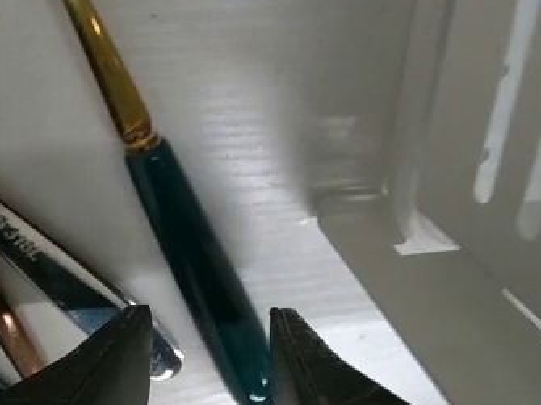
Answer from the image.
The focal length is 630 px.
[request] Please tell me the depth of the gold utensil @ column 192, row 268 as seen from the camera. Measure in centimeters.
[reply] 15.3 cm.
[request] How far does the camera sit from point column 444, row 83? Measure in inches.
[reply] 4.8 in.
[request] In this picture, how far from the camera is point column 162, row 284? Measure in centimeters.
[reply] 15.7 cm.
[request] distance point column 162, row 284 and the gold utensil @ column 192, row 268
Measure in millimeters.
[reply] 10 mm.
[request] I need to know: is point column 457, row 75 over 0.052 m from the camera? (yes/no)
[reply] Yes.
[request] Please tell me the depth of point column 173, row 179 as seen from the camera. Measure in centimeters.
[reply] 14.3 cm.
